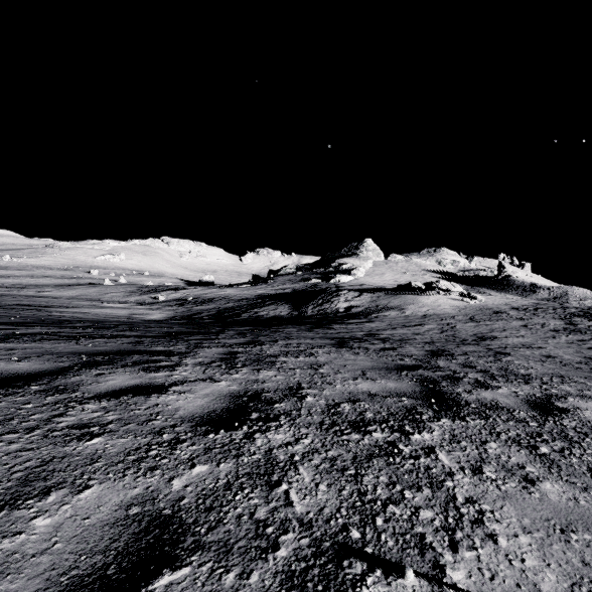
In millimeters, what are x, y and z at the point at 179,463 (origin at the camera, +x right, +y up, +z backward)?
(-634, -918, -1769)

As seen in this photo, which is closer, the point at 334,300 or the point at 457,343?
the point at 457,343

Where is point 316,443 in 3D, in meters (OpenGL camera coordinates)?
(0.14, -0.98, -2.15)

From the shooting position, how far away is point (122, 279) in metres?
73.8

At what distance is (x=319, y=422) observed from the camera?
2.52 m

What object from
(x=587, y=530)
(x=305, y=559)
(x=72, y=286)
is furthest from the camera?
(x=72, y=286)

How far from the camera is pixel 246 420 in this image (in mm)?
2448

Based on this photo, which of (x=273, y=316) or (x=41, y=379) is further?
(x=273, y=316)

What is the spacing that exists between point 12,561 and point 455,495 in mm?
1861

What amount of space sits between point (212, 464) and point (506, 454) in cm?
194

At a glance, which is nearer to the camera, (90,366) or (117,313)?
(90,366)

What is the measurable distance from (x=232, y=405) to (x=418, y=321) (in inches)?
643

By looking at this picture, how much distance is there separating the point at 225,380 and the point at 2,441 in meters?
1.91

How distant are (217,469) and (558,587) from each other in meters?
1.47

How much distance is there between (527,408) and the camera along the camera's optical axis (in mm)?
3355

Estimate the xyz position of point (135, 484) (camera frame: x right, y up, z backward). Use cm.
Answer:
(-77, -91, -155)

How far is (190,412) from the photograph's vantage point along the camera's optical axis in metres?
2.52

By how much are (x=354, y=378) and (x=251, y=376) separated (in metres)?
1.32

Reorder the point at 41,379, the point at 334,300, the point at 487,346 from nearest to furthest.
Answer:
the point at 41,379
the point at 487,346
the point at 334,300

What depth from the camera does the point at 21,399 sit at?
8.25ft

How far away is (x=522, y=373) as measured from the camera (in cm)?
541

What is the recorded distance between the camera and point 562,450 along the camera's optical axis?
2.34 m

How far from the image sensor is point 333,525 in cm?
138
